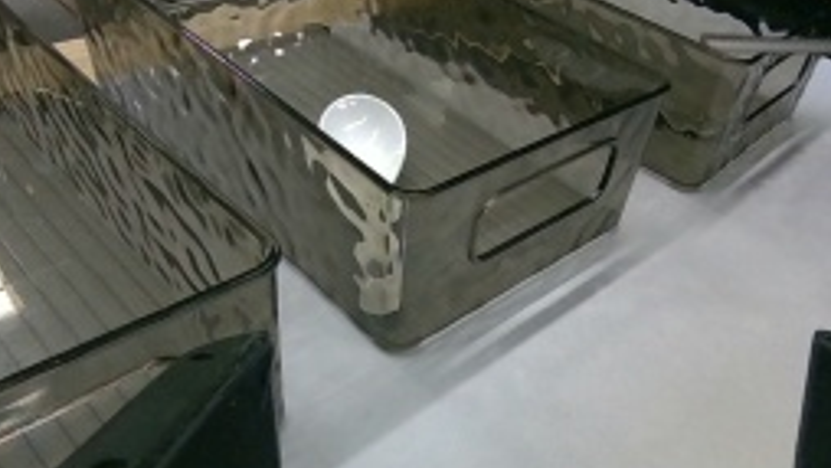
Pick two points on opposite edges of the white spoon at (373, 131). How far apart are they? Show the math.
Physical size ≈ 4.5 cm
Edge pixels: (335, 101), (405, 156)
Size in the image = √((405 − 335)² + (156 − 101)²) = 89 px
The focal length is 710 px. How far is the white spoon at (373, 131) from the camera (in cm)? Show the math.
Distance from the camera = focal length × physical size / size in the image = 710 × 4.5 / 89 = 35.9 cm
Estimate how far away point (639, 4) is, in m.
0.509
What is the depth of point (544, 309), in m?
0.306
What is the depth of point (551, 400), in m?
0.271
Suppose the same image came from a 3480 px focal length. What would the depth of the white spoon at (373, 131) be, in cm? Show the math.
Distance from the camera = focal length × physical size / size in the image = 3480 × 4.5 / 89 = 176.0 cm
